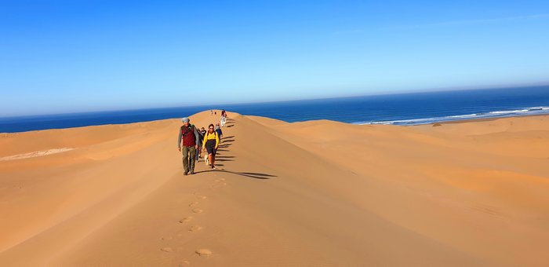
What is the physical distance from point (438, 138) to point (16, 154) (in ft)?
121

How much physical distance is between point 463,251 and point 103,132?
4175cm

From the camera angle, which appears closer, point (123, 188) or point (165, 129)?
point (123, 188)

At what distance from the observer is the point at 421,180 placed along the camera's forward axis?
1670cm

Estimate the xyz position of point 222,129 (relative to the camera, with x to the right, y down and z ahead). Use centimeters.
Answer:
(-310, -21, 2072)

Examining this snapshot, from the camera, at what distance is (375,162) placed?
19891mm

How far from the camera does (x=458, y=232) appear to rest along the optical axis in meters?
9.68

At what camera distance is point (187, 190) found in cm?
751

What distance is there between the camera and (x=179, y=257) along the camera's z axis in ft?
13.7

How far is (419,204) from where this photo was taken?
1234 cm

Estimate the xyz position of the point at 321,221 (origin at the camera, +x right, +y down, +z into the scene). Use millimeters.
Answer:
(981, 1809, 7199)

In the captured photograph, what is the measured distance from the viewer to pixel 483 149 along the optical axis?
26422mm

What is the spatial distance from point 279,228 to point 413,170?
48.0 feet

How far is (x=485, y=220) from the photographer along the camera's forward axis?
36.6 ft

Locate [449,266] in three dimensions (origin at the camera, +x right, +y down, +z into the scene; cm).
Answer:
(320, 242, 635)

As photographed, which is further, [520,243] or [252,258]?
[520,243]

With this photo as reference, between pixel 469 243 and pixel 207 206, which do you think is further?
pixel 469 243

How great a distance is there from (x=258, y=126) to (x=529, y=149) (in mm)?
20342

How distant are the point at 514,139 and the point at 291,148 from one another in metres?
19.9

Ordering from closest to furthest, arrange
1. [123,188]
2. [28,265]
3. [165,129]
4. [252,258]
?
[252,258] → [28,265] → [123,188] → [165,129]

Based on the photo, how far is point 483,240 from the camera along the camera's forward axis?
920 centimetres

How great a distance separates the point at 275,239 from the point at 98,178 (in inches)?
500

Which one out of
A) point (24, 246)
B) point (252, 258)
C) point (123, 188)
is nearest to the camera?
point (252, 258)
